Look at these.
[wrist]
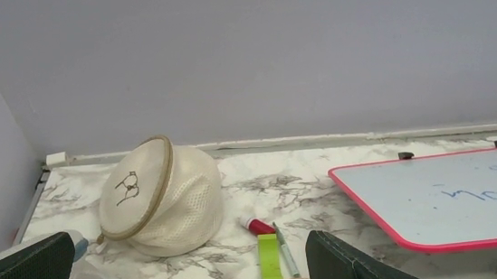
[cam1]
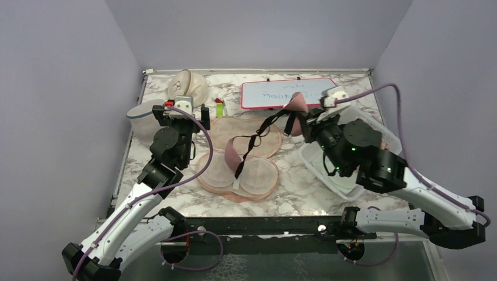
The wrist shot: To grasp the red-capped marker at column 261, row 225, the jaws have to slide right.
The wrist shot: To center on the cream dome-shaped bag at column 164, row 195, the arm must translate left.
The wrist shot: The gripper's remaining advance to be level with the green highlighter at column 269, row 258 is 7.0 inches.
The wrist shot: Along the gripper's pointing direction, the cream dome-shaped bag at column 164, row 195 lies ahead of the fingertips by 8.9 inches.
